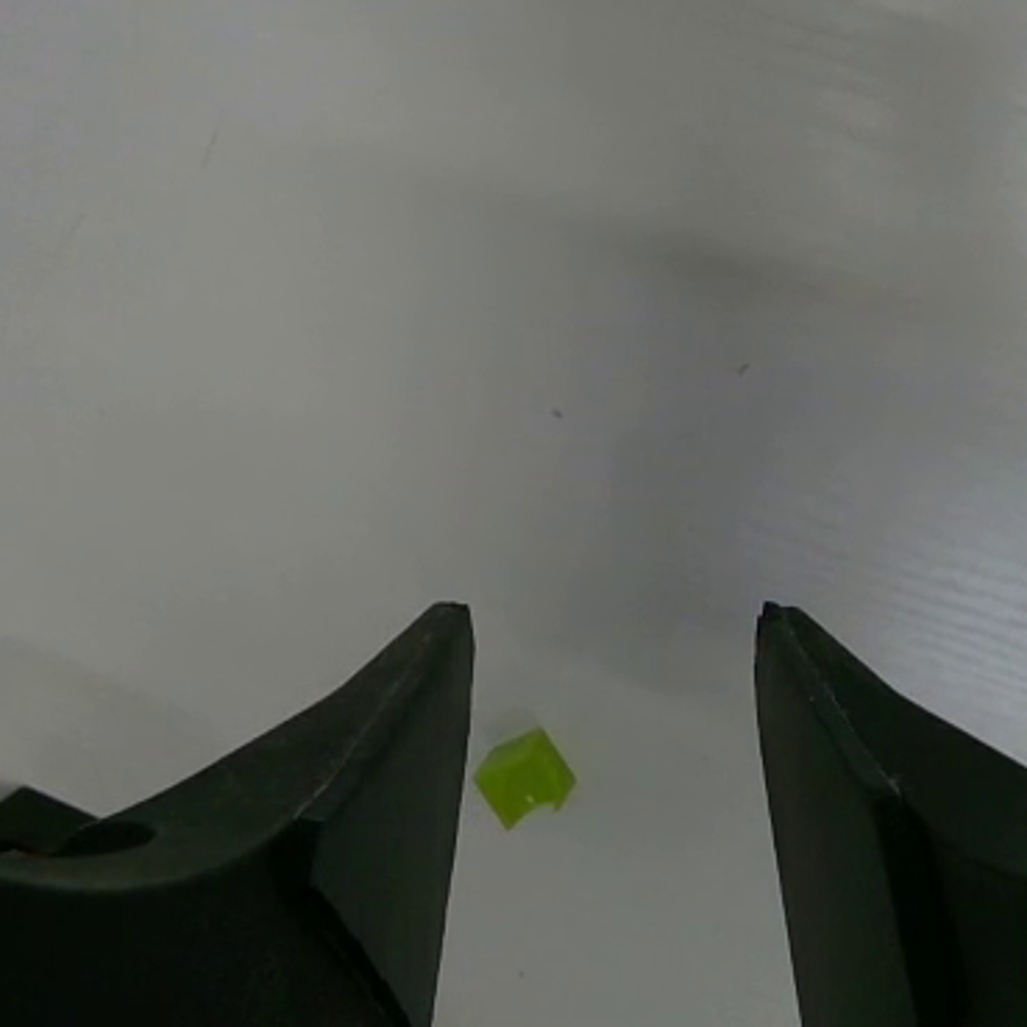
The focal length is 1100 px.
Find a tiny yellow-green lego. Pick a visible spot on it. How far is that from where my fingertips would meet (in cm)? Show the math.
Where the fingertips would meet: pixel (612, 629), depth ≈ 14.9 cm
Tiny yellow-green lego: pixel (527, 775), depth ≈ 25.5 cm
Ahead = object depth - fingertip depth = 25.5 - 14.9 = 10.6 cm
Right of the fingertips ≈ -2.2 cm
Down from the fingertips ≈ 4.9 cm
Straight-line distance = √(ahead² + right² + down²) = √(10.6² + (-2.2)² + 4.9²) = 11.9 cm
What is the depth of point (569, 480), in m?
0.236
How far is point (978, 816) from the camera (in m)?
0.078
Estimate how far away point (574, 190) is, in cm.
21.6
